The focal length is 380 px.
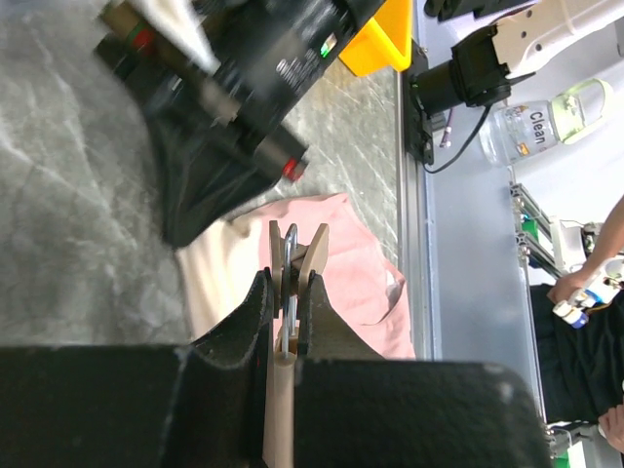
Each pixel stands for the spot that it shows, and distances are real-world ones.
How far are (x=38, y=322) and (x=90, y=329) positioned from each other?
0.024 meters

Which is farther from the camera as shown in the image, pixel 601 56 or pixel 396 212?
pixel 601 56

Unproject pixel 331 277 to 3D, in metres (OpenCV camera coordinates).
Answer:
(0.019, 0.037, 0.350)

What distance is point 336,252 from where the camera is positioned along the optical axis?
36.5 cm

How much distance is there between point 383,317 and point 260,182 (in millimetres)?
240

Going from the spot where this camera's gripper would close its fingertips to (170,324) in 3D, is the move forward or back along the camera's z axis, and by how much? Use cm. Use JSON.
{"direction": "forward", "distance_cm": 8.6}

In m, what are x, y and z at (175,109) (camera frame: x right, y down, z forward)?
(-0.054, -0.050, 0.151)

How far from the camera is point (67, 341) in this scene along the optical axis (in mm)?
194

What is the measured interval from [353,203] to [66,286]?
10.88 inches

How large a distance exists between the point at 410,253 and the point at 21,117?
0.403 m

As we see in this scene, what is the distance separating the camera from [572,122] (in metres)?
0.679

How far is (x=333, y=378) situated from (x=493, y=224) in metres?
0.805

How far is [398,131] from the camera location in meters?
0.513

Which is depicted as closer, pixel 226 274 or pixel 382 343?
pixel 226 274

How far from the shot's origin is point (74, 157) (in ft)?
0.695

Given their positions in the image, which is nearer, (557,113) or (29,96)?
(29,96)

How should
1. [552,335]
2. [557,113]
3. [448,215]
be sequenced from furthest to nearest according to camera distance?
1. [552,335]
2. [557,113]
3. [448,215]

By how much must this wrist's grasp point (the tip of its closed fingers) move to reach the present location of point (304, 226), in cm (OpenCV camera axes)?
(0.1, -2.6, 18.4)

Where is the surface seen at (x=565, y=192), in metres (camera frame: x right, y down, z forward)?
(0.995, -0.171, 1.472)

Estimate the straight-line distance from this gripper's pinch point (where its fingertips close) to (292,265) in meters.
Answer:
0.007

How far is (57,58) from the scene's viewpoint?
0.702 ft

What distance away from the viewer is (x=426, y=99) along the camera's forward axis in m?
0.538

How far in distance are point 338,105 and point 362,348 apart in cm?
37.7

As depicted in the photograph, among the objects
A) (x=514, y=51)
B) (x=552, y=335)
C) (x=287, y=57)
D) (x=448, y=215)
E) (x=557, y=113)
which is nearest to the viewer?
(x=287, y=57)

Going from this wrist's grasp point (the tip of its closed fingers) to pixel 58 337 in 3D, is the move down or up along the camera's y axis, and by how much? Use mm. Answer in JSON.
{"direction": "down", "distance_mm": 34}

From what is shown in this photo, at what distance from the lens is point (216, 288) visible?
263 mm

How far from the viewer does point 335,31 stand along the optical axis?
170 mm
